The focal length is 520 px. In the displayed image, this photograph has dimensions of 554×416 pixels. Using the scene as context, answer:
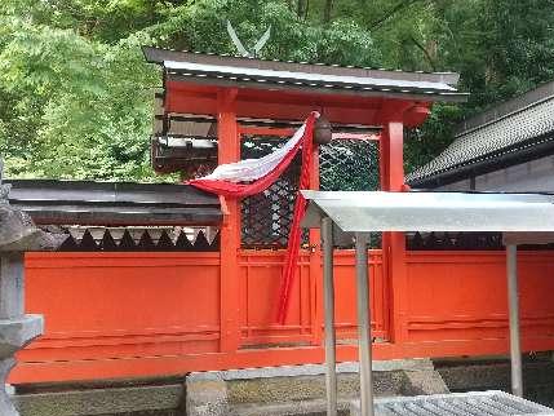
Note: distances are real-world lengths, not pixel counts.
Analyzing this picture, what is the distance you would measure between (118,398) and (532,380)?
6.18 meters

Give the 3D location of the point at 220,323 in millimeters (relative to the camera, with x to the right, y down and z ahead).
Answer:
(-758, 1553, 6916)

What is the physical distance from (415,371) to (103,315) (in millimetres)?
4190

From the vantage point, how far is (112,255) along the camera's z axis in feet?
22.1

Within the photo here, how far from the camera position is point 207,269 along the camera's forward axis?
7.00 meters

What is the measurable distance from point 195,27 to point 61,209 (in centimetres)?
1007

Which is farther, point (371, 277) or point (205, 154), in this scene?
point (205, 154)

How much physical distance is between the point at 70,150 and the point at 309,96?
436 inches

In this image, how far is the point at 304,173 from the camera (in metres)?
7.11

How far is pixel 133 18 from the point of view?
1696 centimetres

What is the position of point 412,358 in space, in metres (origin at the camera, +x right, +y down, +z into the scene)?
(1.94, 2.15, 7.23)

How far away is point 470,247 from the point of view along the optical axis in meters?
7.92

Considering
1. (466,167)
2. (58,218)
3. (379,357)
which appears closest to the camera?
(58,218)

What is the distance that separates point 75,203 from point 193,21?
9.77 m

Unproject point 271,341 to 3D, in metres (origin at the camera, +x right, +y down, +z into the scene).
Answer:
(-0.07, 1.93, 7.38)

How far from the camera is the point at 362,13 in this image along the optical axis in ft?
58.9

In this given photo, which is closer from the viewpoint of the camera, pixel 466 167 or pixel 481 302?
pixel 481 302

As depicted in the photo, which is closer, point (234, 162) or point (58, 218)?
point (58, 218)

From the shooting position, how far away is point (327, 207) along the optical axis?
3.96m

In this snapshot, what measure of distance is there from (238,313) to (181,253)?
1.12m

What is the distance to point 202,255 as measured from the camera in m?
6.98

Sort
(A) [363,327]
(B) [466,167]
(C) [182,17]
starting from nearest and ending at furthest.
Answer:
(A) [363,327] < (B) [466,167] < (C) [182,17]

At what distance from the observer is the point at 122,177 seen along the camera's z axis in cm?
1604
